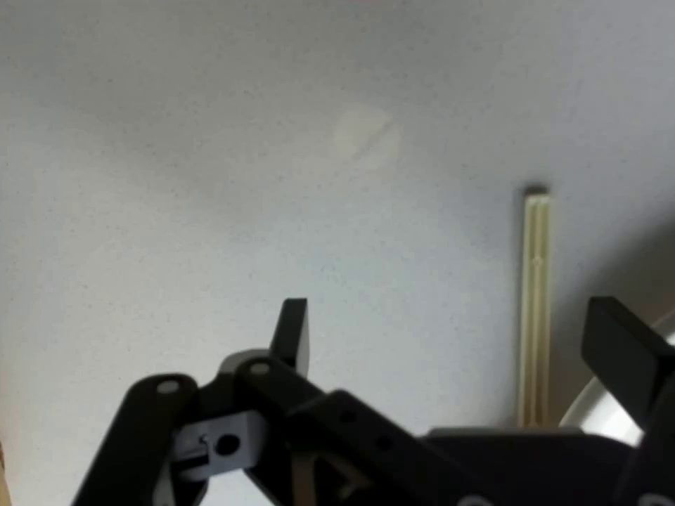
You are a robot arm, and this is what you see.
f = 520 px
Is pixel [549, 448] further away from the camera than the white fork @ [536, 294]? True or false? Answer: False.
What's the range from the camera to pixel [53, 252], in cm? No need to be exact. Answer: Pixel [53, 252] sits about 20 cm away.
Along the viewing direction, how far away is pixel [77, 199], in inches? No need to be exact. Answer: 7 in.
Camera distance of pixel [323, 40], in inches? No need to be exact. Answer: I'd estimate 6 in.
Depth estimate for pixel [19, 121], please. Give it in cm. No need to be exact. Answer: 18 cm from the camera.
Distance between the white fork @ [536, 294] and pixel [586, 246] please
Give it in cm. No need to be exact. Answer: Best guess: 2 cm.
